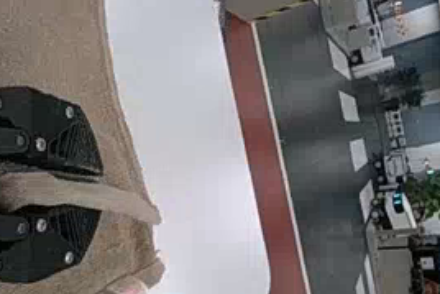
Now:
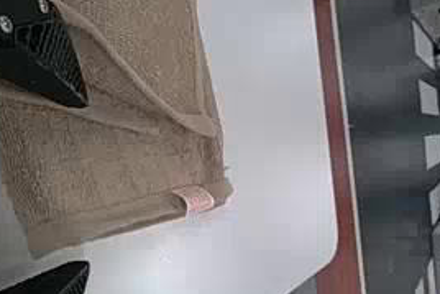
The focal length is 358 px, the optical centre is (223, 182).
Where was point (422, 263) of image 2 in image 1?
[359, 260]
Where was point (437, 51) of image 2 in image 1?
[351, 63]
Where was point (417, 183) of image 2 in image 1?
[347, 185]
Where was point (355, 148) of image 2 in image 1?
[288, 161]
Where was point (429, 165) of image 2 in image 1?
[356, 167]
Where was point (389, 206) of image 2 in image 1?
[324, 211]
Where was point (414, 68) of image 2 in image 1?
[333, 80]
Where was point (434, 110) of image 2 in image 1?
[354, 117]
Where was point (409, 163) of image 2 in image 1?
[338, 167]
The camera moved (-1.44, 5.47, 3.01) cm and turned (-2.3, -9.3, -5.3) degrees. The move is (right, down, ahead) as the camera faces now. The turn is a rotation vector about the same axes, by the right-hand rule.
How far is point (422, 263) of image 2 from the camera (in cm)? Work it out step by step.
Match in image 1: (359, 260)
Lens distortion: small
With the camera's turn undone = (359, 260) rotated by (2.3, 9.3, 5.3) degrees = (421, 266)
Disparity in y = 266 − 263 = 3 px, too small to triangulate
Depth ≈ 509.2 cm
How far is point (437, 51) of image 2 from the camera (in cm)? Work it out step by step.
Match in image 1: (351, 63)
Lens distortion: small
With the camera's turn undone = (351, 63) rotated by (2.3, 9.3, 5.3) degrees = (436, 53)
Disparity in y = 53 − 51 = 2 px, too small to triangulate
Depth ≈ 778.9 cm
